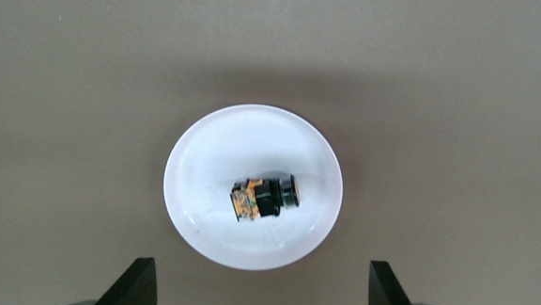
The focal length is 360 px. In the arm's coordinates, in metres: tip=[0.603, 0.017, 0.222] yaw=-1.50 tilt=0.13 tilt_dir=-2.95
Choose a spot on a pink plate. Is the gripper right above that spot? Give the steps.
Pink plate: pixel (254, 140)
Where the gripper would land: (273, 143)
Gap right in the picture ≈ -0.020 m
Gap up in the picture ≈ 0.003 m
Picture right, in the arm's axes = (cos(yaw), sin(yaw)) = (cos(-1.50), sin(-1.50)) = (0.071, -0.997)
Picture up, in the arm's axes = (-sin(yaw), cos(yaw)) = (0.997, 0.071)
Move = gap right × picture right + gap up × picture up = -0.020 × (0.071, -0.997) + 0.003 × (0.997, 0.071) = (0.002, 0.020) m
Goal = tip + move = (0.603, 0.017) + (0.002, 0.020) = (0.605, 0.037) m
Distance to move = √(0.002² + 0.020²) = 0.02010 m
Lined up (within 0.02 m)? 0.02010 ≥ 0.02, so no
